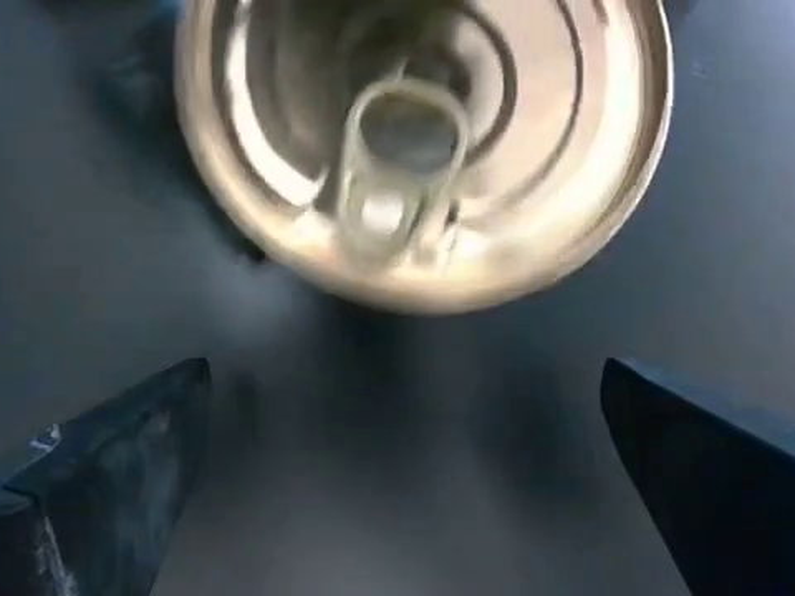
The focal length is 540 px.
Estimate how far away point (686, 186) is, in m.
0.140
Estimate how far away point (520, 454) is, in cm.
13.2
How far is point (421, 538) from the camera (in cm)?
12.9
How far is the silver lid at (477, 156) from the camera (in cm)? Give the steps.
Real size ≈ 8.7 cm
Endpoints: (194, 156), (658, 156)
Size in the image = 658 - 194 = 464 px
Depth = focal length · real size / size in the image = 540 · 8.7 / 464 = 10.1 cm
